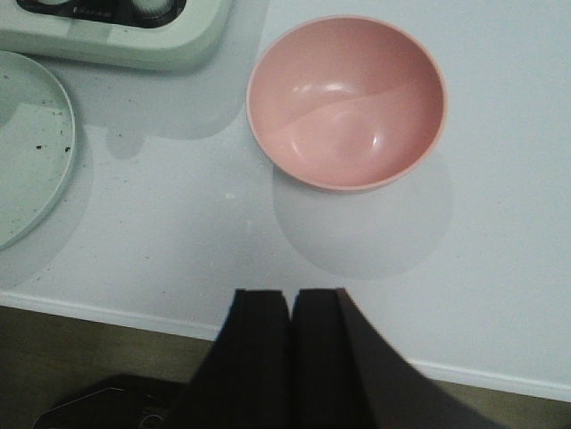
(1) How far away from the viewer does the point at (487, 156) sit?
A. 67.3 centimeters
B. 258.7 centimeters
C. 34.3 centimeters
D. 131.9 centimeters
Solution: C
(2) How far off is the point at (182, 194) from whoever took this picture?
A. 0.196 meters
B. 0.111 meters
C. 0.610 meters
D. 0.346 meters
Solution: D
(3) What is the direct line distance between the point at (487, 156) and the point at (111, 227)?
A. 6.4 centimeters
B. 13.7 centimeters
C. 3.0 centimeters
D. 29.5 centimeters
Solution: D
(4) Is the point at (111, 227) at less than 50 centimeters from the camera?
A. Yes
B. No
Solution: A
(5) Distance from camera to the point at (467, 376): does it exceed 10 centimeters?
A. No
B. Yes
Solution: B
